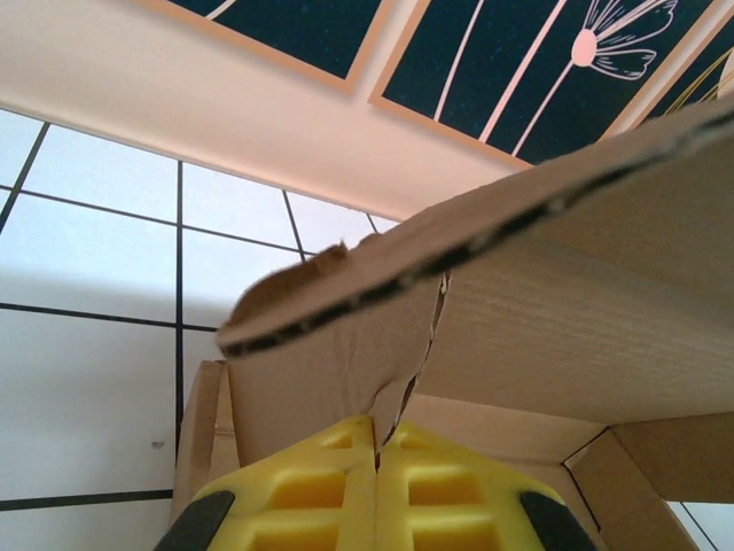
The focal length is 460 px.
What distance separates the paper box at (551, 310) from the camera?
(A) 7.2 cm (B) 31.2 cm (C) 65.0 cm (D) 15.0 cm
D
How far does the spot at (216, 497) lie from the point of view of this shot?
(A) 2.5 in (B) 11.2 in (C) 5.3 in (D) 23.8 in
A
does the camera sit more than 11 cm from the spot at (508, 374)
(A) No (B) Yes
B
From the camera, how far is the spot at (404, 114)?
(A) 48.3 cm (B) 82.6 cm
A
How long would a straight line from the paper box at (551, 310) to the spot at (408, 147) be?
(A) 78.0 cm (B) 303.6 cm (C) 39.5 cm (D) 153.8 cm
C
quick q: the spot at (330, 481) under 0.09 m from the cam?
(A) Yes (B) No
A
